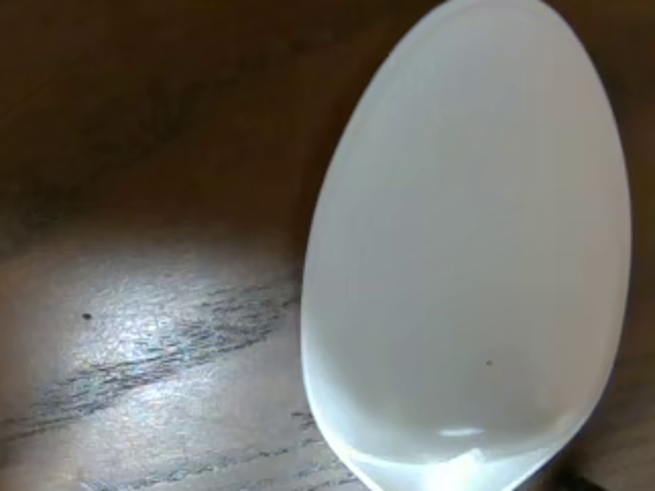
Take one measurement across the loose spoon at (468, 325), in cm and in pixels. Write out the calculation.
True size ≈ 3.9 cm
Opposite edges: (302, 312), (618, 337)
Apparent size = √((618 - 302)² + (337 - 312)²) = 317 px
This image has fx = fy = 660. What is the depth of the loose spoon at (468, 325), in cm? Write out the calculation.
Depth = focal length × true size / apparent size = 660 × 3.9 / 317 = 8.1 cm
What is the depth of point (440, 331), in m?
0.080
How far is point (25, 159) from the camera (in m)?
0.071
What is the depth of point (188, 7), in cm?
6.3
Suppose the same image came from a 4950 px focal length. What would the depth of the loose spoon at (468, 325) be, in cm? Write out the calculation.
Depth = focal length × true size / apparent size = 4950 × 3.9 / 317 = 60.9 cm
